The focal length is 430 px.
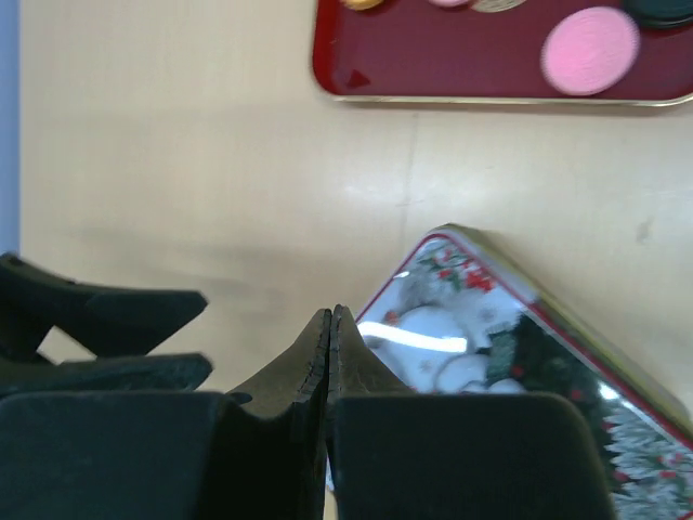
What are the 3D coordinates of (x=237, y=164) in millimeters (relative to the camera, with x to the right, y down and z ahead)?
(-92, -82, 356)

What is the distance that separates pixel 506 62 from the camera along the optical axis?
0.25 metres

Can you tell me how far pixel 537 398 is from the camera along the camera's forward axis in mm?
34

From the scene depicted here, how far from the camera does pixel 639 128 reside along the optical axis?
0.745 ft

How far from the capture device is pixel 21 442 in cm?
3.2

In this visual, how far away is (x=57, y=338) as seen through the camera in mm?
494

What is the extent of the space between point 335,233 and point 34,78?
17.27 inches

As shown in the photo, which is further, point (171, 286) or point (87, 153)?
point (87, 153)

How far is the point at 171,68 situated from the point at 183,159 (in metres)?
0.08

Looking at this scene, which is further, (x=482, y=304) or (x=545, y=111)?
(x=545, y=111)

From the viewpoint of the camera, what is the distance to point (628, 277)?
9.21 inches

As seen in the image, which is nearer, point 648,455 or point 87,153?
point 648,455

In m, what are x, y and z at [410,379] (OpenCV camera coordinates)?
(0.033, 0.062, 0.226)

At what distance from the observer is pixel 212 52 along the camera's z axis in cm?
36.1

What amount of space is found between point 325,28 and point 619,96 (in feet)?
0.63

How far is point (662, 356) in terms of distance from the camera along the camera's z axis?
229mm

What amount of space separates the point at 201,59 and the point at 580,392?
0.37 m

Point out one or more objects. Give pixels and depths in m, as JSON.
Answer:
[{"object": "pink cookie", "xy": [590, 49], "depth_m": 0.226}]
